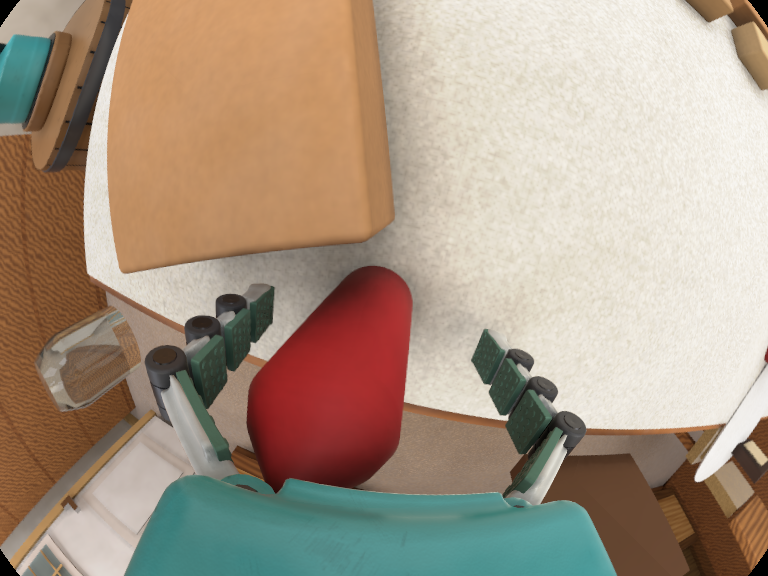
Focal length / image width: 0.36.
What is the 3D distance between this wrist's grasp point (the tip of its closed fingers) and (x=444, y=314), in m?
0.051

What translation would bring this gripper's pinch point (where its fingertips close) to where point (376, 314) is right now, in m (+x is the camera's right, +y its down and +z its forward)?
(0.000, -0.011, -0.040)

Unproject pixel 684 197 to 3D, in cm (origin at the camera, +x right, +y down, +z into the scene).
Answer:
(24.3, -7.3, 12.2)

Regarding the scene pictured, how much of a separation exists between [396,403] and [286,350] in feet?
0.118

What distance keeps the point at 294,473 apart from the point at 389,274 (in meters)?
0.124

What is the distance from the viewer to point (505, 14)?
10.9 centimetres

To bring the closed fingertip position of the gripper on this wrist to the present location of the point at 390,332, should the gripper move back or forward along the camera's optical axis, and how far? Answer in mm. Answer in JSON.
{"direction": "back", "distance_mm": 45}

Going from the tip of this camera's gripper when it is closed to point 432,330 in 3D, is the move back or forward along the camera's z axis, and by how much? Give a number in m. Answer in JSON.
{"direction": "forward", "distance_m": 0.034}

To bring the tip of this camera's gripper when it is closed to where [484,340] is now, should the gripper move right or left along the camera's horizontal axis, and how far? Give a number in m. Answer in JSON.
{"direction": "right", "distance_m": 0.058}

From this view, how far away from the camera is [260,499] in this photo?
1.24 inches

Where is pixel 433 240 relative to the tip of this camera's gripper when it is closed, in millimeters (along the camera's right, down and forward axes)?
(32, -49, 16)

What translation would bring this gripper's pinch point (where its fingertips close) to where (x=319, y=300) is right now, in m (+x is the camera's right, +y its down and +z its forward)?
(-0.041, -0.013, 0.038)

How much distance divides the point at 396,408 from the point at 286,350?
3.6 cm

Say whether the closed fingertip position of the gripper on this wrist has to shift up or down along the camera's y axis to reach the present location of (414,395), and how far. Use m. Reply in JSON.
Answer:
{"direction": "down", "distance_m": 0.060}

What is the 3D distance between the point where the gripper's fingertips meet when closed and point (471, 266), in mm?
69

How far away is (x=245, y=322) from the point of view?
0.106m

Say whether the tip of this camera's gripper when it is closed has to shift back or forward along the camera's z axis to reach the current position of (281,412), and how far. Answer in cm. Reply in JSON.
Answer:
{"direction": "back", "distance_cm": 8.8}

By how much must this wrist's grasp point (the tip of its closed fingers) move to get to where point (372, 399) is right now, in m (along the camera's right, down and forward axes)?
(0.000, 0.008, -0.080)

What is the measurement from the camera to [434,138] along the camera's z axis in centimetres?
14.6

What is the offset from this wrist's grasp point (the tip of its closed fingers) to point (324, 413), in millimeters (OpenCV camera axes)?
(-11, 9, -87)
